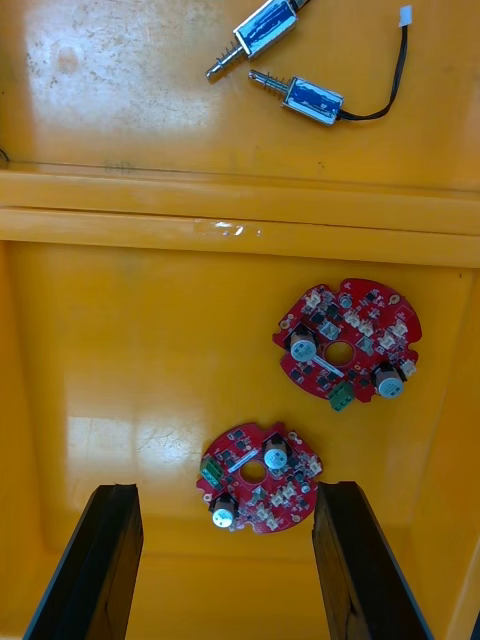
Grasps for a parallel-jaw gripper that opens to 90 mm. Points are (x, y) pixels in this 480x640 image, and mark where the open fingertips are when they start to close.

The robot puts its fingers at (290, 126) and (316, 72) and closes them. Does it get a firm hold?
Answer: Yes

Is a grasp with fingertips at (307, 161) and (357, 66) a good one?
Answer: Yes

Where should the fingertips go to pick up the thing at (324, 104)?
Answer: [[279, 129], [306, 60]]

